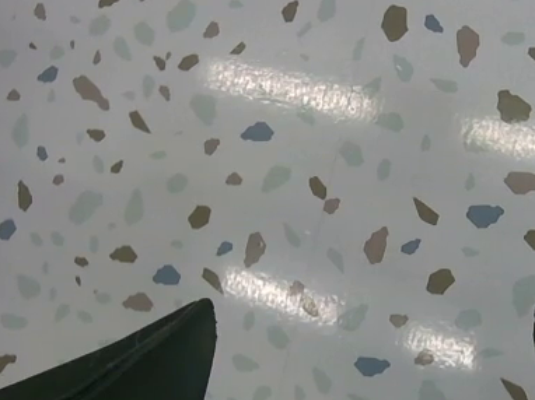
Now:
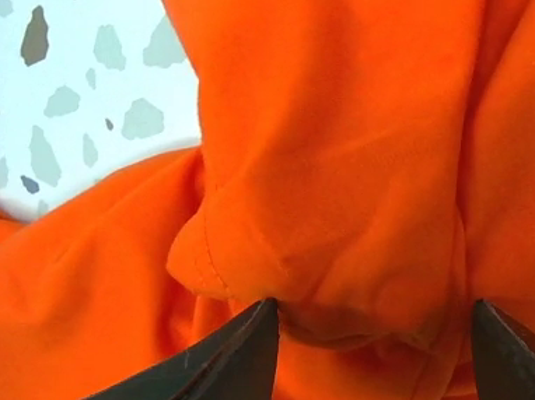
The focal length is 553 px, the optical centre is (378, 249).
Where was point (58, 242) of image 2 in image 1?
out of view
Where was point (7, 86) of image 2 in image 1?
out of view
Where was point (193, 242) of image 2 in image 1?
out of view
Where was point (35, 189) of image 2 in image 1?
out of view
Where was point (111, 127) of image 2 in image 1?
out of view
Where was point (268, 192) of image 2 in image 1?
out of view
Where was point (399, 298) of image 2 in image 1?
out of view
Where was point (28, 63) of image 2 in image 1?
out of view
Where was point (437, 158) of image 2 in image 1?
out of view
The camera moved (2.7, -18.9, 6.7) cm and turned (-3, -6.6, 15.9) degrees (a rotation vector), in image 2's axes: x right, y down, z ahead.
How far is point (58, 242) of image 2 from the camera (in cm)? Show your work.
Same point in image 1: out of view, so can't triangulate
Depth by eye ≈ 19.5 cm
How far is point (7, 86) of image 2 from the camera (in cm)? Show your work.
Same point in image 1: out of view, so can't triangulate
Depth by eye ≈ 24.1 cm
